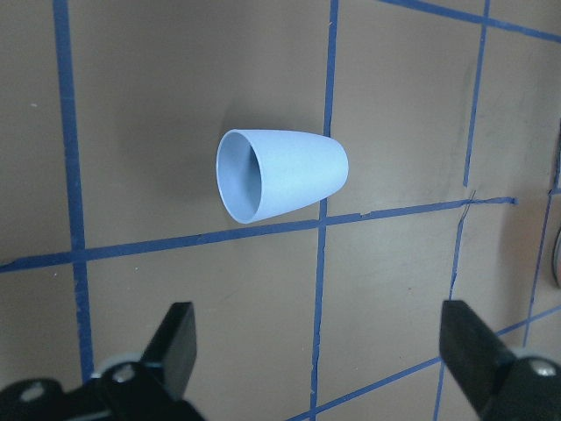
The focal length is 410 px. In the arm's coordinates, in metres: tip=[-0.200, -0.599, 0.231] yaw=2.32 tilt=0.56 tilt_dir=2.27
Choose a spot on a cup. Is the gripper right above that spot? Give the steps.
Cup: at (273, 173)
Spot straight below the gripper: (161, 201)
Gap right in the image ≈ 0.070 m
Gap up in the image ≈ 0.027 m
Image right, in the arm's axes = (cos(yaw), sin(yaw)) = (cos(2.32), sin(2.32)) = (-0.681, 0.732)
Image up, in the arm's axes = (-sin(yaw), cos(yaw)) = (-0.732, -0.681)
Move = gap right * image right + gap up * image up = 0.070 * (-0.681, 0.732) + 0.027 * (-0.732, -0.681) = (-0.067, 0.033) m
Target = tip + move = (-0.200, -0.599) + (-0.067, 0.033) = (-0.267, -0.566) m
Distance to move = sqrt((-0.067)^2 + 0.033^2) = 0.075 m
Lined up (within 0.02 m)? 0.075 >= 0.02, so no
